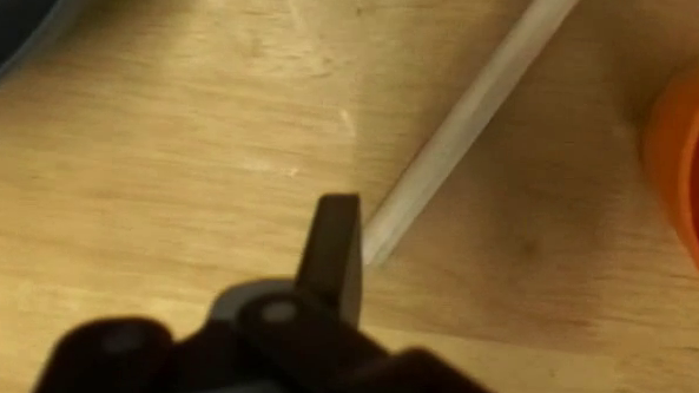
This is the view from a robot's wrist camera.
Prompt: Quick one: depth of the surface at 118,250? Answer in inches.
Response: 12.0 inches

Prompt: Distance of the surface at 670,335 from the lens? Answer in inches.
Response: 11.4 inches

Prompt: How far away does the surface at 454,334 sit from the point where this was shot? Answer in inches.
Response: 11.7 inches

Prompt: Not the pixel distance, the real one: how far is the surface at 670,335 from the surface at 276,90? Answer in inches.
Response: 6.2 inches

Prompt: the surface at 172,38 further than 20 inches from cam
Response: Nope

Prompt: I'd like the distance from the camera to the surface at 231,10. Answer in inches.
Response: 11.2 inches

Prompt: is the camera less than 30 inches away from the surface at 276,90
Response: Yep

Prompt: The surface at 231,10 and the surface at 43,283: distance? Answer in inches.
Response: 4.5 inches

